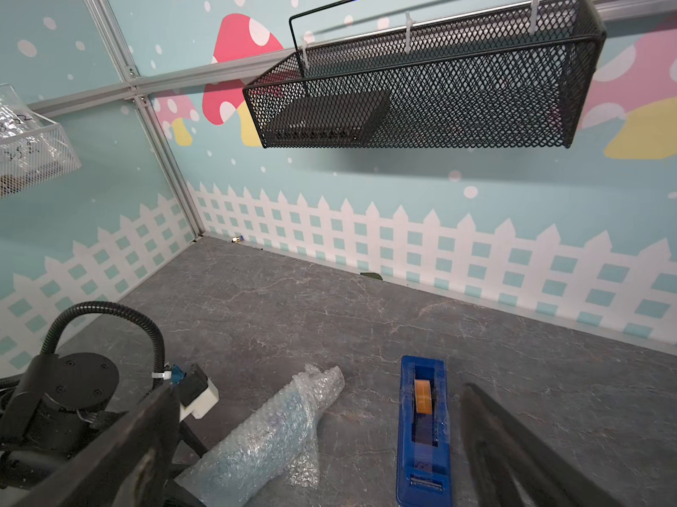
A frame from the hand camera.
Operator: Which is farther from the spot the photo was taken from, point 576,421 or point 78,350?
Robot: Point 78,350
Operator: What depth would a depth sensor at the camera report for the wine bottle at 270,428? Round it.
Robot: 39 cm
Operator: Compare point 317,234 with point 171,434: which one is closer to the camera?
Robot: Point 171,434
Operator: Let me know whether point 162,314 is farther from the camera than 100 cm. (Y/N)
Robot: N
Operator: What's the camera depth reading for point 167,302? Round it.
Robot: 67 cm
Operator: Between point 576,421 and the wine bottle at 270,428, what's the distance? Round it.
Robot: 41 cm
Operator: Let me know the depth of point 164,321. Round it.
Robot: 62 cm
